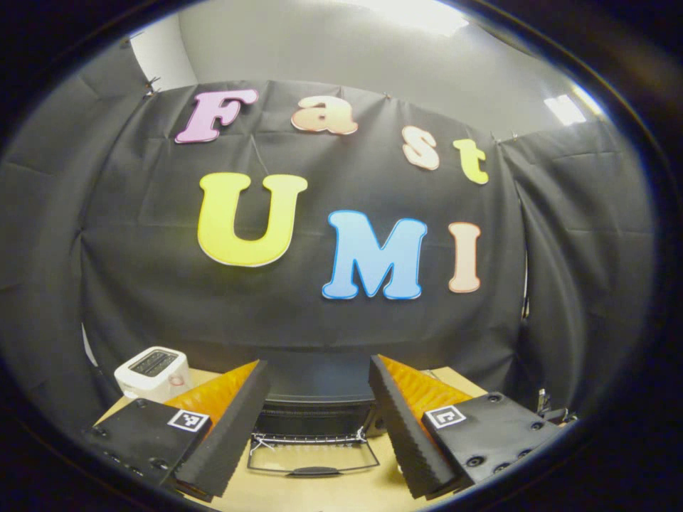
1. Less than 40 cm from the camera: is that where point column 271, row 209 is? Reply YES or NO.
NO
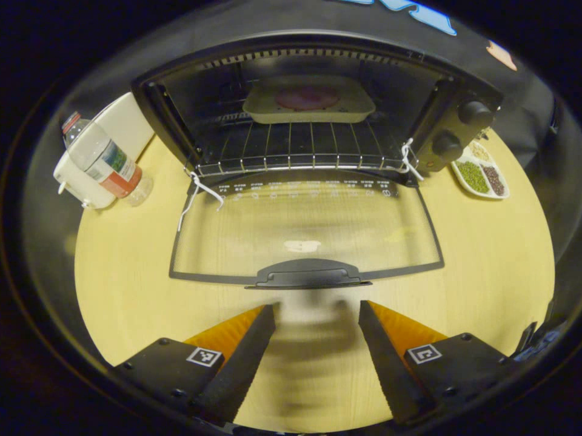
2. Less than 10 cm from the camera: is that where point column 200, row 217 is? Reply YES or NO.
NO
